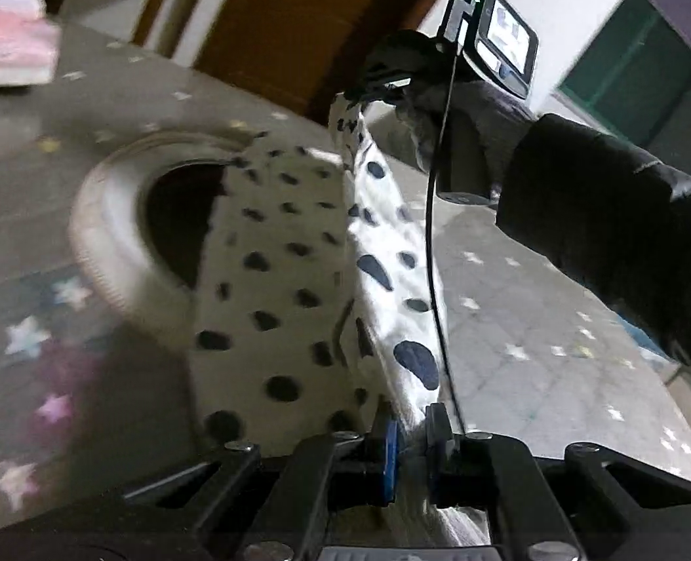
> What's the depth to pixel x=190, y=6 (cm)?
194.0
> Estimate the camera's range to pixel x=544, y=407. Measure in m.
0.402
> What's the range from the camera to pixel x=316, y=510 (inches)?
2.9
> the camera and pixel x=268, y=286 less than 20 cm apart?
No.
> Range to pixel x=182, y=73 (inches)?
23.5
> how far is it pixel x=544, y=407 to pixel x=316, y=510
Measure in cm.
38.5
